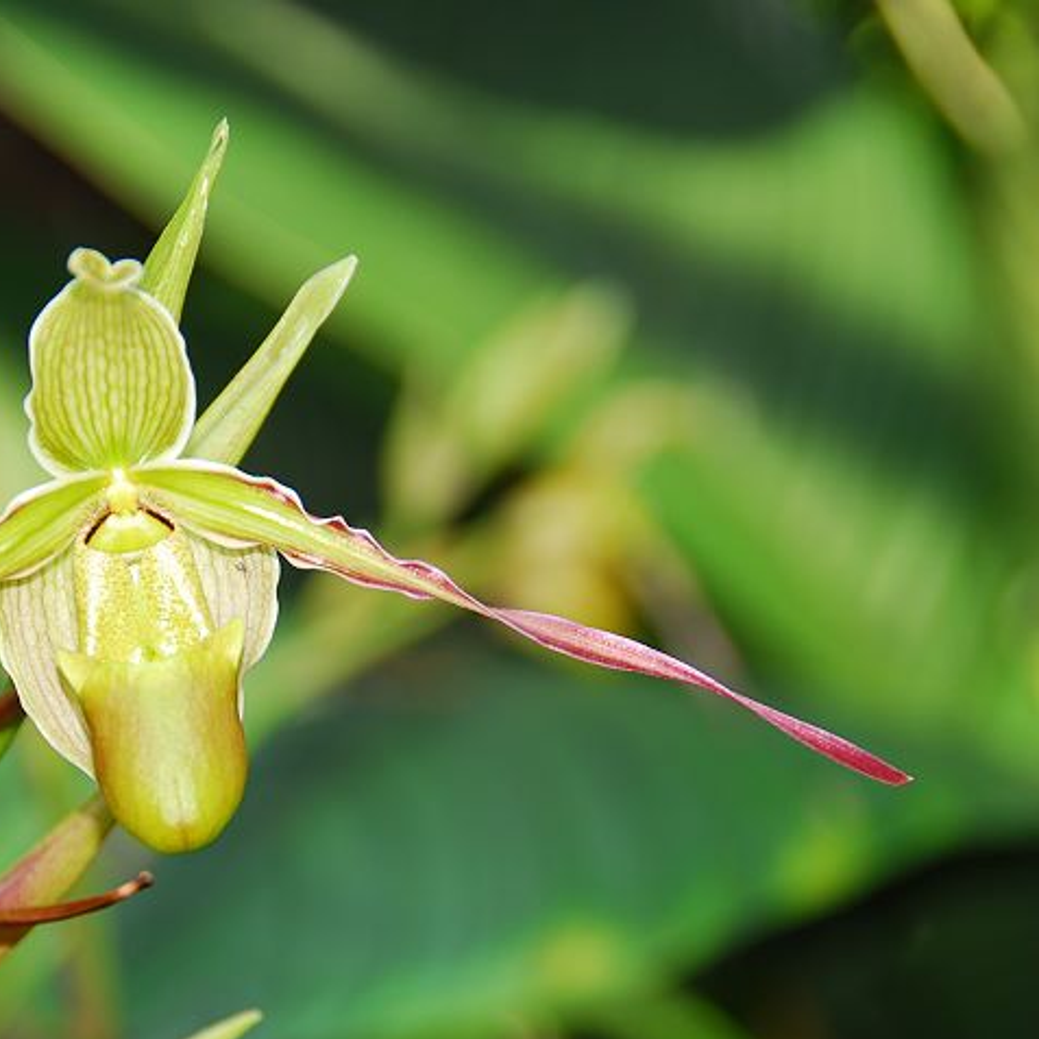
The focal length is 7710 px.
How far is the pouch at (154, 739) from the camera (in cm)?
86.5
